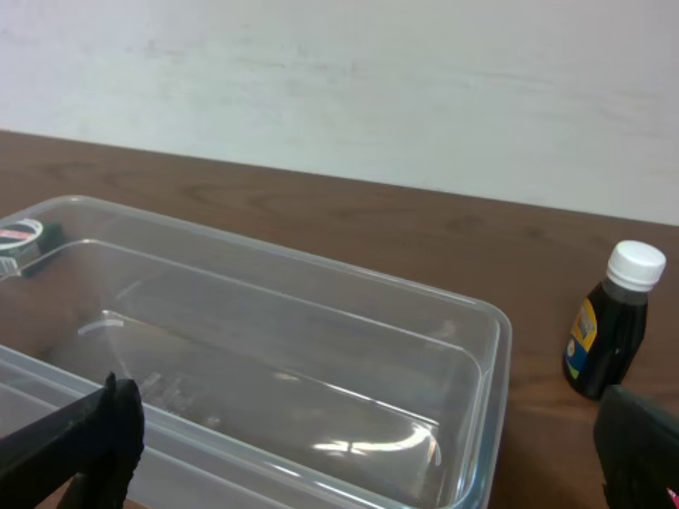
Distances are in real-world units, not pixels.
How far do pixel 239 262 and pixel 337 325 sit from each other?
7.1 cm

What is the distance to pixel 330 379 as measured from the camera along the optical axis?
315 millimetres

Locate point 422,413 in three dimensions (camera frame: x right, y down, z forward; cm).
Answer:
(5.4, 10.3, 29.5)

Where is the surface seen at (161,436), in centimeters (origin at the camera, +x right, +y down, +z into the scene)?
(-6.8, 7.0, 18.0)

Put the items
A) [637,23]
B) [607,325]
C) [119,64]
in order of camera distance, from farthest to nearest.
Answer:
[119,64] → [637,23] → [607,325]

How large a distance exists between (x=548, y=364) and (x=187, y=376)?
0.860ft

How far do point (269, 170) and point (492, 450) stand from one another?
1.657 ft

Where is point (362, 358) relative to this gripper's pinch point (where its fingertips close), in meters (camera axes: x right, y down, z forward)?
(0.010, 0.032, 0.199)

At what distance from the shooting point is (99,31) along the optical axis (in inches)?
24.12

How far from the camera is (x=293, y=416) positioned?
0.972ft

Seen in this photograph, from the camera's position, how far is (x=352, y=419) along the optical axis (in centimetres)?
29.6

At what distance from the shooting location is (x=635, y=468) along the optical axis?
0.260 ft

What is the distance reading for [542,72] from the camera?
488mm

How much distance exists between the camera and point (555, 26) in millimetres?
463

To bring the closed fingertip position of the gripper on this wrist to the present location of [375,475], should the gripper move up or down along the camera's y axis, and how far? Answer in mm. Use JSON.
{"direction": "down", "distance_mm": 94}

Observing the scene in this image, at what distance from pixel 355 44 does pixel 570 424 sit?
445mm

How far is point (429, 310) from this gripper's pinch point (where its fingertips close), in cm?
16.6

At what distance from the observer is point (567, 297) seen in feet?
1.348

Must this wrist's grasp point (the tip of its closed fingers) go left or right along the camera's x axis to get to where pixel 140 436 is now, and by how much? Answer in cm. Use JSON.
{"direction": "left", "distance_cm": 4.7}

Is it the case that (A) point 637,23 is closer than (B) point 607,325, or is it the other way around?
(B) point 607,325

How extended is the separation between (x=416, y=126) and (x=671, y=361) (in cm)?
36.0

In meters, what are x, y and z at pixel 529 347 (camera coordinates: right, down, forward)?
(0.151, 0.073, 0.354)

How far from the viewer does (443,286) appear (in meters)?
0.418

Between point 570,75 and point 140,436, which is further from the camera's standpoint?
point 570,75

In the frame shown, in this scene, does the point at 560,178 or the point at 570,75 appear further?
the point at 560,178

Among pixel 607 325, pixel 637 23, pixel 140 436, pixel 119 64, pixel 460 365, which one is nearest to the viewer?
pixel 140 436

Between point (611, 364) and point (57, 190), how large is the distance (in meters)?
0.580
